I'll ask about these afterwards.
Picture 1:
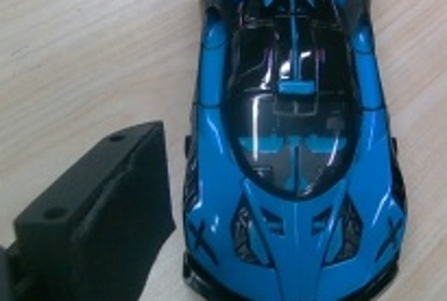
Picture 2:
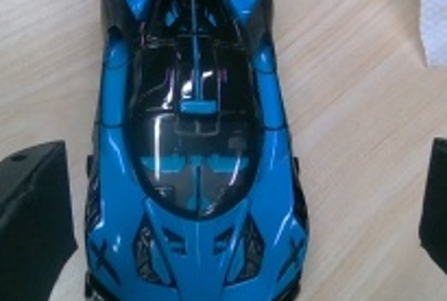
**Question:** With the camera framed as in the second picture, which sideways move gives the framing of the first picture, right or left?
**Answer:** Left

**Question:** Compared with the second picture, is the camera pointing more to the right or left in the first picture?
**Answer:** Left

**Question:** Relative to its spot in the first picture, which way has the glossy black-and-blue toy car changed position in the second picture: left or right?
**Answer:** Left

